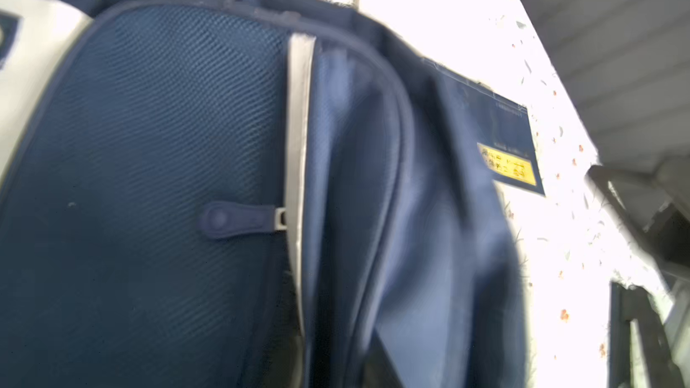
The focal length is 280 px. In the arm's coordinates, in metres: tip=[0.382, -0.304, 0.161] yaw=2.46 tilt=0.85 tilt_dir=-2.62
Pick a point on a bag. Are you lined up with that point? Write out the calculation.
Bag: pixel (238, 244)
Spot straight below the gripper: (327, 335)
Gap right in the image ~ -0.028 m
Gap up in the image ~ 0.029 m
Image right, in the arm's axes = (cos(yaw), sin(yaw)) = (cos(2.46), sin(2.46)) = (-0.777, 0.630)
Image up, in the arm's axes = (-sin(yaw), cos(yaw)) = (-0.630, -0.777)
Move = gap right * image right + gap up * image up = -0.028 * (-0.777, 0.630) + 0.029 * (-0.630, -0.777) = (0.003, -0.040) m
Goal = tip + move = (0.382, -0.304) + (0.003, -0.040) = (0.385, -0.344) m
Distance to move = sqrt(0.003**2 + (-0.040)**2) = 0.040 m
Lined up (within 0.02 m)? 0.040 >= 0.02, so no
